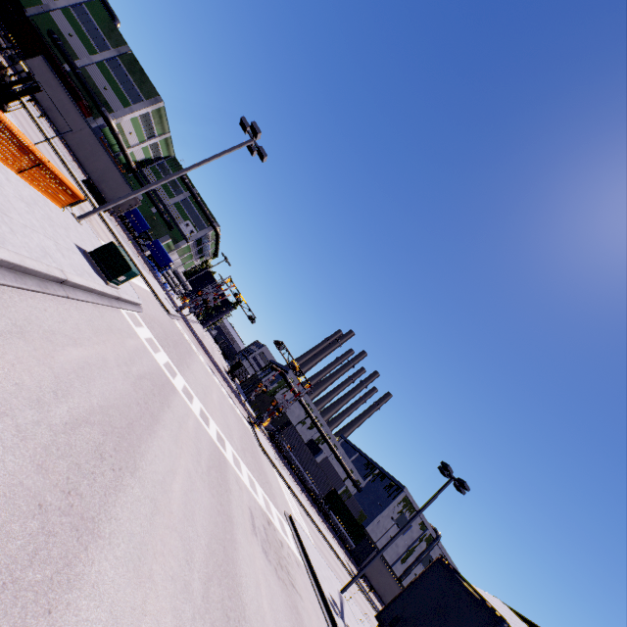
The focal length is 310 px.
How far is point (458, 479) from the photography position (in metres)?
20.2

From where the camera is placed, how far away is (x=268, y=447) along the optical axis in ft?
126

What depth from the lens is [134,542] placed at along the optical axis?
4.64 m

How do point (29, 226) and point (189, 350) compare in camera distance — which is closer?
point (29, 226)

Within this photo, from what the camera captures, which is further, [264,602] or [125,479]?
[264,602]

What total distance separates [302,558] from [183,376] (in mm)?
10853

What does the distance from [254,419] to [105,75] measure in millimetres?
53843

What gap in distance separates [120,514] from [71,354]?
352 cm

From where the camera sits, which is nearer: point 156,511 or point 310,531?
point 156,511

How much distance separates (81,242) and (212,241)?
62670mm

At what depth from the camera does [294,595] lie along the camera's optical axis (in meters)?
10.4

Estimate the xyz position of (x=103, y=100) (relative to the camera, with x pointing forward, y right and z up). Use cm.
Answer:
(4516, -3027, 3069)

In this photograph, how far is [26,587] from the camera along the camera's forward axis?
2861mm

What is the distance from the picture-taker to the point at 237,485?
1269cm

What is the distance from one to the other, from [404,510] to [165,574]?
69.7 metres

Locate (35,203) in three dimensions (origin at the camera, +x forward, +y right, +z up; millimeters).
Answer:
(10070, -8922, 3540)

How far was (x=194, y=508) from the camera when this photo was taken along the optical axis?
735 cm

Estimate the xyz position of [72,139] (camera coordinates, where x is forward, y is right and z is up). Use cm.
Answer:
(3038, -2340, 1685)

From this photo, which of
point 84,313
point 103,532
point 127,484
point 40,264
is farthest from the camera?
point 84,313

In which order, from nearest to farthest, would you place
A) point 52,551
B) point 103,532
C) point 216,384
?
point 52,551 < point 103,532 < point 216,384

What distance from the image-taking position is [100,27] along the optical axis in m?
45.4

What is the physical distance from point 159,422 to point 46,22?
64.4 m

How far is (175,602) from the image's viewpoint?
4.65 metres
